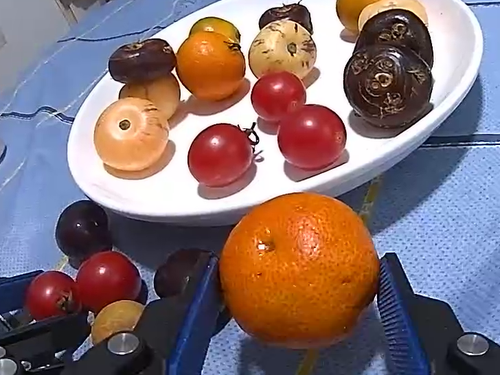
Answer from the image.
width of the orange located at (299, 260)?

4.4 centimetres

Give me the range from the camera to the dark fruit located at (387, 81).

18.9 centimetres

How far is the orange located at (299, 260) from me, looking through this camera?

10.6 centimetres

